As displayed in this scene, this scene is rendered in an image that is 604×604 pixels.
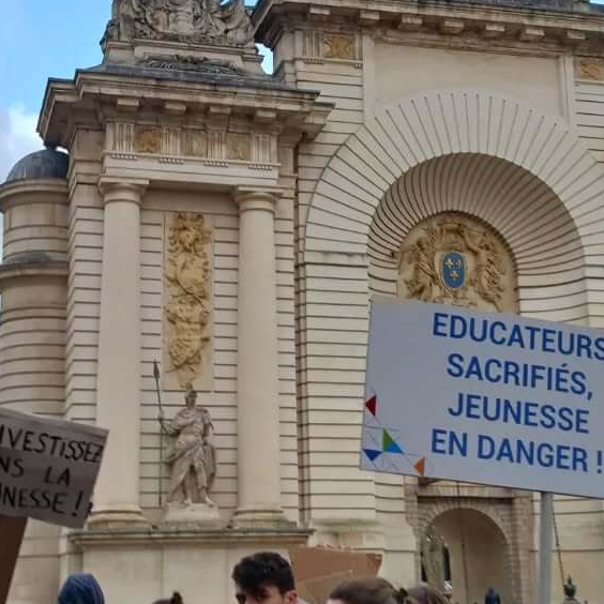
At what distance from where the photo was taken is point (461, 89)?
88.5ft

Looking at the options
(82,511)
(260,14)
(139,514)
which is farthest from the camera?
(260,14)

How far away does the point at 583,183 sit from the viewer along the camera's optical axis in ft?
89.7

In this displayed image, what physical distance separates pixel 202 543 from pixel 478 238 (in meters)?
10.7

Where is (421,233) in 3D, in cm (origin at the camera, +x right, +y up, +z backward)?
(288, 165, -2744)

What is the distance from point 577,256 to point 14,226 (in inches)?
524

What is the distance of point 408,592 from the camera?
5975mm

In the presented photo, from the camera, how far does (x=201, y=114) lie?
954 inches

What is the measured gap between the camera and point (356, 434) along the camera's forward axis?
79.7 ft

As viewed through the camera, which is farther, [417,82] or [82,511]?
[417,82]

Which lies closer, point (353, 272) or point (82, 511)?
point (82, 511)

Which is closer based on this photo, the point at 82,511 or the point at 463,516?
the point at 82,511

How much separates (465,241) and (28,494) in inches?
924

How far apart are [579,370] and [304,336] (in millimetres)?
18822

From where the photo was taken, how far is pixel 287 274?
2474 centimetres

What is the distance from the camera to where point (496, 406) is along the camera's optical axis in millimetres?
5582

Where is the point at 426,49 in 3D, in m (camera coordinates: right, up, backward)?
(2.96, 6.01, -27.03)

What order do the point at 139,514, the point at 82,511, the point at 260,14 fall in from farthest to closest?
the point at 260,14 → the point at 139,514 → the point at 82,511

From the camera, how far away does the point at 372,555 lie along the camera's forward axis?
11.1 m

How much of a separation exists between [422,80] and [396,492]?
9649 millimetres

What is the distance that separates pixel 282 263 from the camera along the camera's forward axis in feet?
81.3

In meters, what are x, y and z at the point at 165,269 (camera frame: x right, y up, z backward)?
(-2.93, 0.70, -23.94)

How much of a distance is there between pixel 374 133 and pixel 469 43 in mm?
3498
